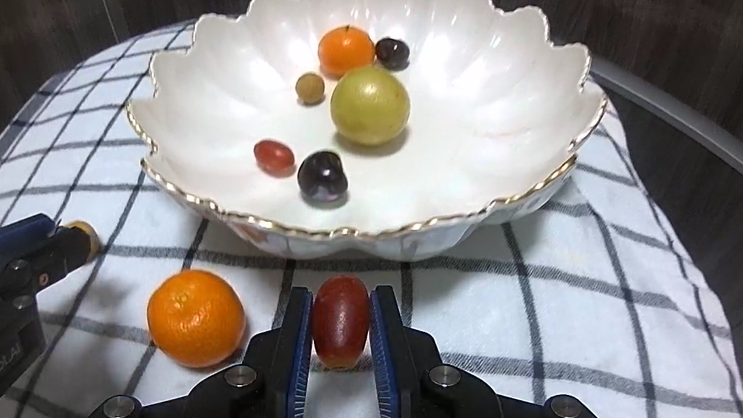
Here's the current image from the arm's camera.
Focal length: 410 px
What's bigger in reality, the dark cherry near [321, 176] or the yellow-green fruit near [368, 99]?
yellow-green fruit
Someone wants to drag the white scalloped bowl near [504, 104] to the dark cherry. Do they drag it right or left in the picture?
left
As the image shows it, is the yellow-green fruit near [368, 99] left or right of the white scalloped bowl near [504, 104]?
left
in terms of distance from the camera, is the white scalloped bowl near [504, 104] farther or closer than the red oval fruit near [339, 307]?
farther
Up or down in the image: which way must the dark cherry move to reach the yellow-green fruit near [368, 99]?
up
